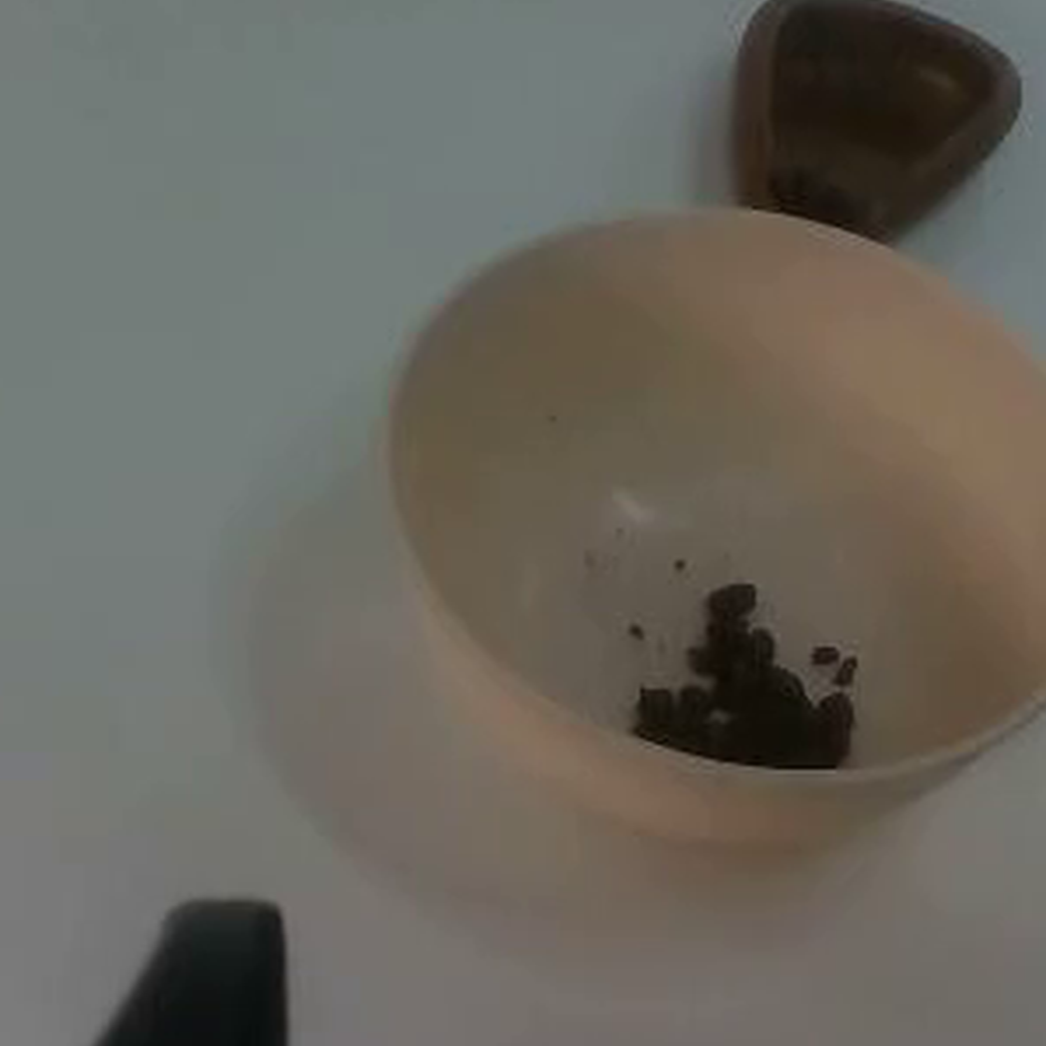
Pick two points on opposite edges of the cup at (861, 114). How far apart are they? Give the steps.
Actual span ≈ 7.2 cm
Endpoints: (733, 80), (996, 150)
Span in pixels = sqrt((996 - 733)^2 + (150 - 80)^2) = 272 px
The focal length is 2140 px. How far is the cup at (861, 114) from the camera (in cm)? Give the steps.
Depth = focal length * actual span / span in pixels = 2140 * 7.2 / 272 = 56.6 cm
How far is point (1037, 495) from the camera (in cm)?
44.6
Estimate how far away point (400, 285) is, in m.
0.547
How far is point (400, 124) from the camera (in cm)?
58.9
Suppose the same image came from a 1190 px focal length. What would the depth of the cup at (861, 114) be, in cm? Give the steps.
Depth = focal length * actual span / span in pixels = 1190 * 7.2 / 272 = 31.5 cm
